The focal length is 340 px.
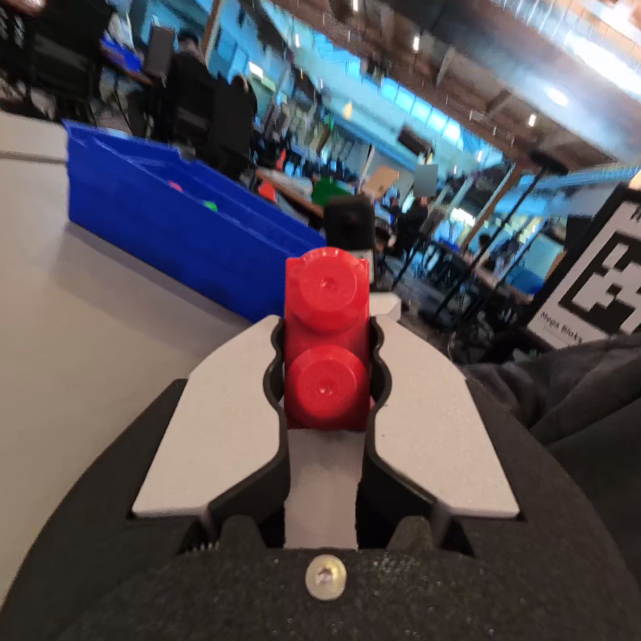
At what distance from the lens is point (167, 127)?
3.23 m

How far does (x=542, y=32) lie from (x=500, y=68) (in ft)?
2.06

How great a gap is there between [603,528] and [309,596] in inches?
2.06

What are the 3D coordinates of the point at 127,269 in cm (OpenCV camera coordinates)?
(-21.5, -5.4, 38.8)

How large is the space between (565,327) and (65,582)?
76.0cm

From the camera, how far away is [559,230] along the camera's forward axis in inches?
99.26

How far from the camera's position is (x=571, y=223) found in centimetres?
216.6

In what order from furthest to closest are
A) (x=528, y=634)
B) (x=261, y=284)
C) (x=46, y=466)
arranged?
(x=261, y=284)
(x=46, y=466)
(x=528, y=634)

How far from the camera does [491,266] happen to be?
406.6cm

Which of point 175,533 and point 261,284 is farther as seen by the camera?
point 261,284

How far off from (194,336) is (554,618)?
34.2cm

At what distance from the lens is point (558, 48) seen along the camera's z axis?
3.25 m

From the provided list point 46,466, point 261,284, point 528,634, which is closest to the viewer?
point 528,634

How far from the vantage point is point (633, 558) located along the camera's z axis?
20.9cm

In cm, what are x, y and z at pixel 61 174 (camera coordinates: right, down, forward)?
(-38.0, -21.1, 52.4)

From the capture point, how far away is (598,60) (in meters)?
2.90

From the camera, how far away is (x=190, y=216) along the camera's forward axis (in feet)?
1.25

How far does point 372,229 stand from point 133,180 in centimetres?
26.4

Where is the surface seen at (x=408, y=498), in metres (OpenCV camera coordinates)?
(0.017, 0.035, 0.063)

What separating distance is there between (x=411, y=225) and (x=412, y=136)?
1481 mm

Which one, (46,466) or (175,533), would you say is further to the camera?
(46,466)

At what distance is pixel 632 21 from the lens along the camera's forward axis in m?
3.07
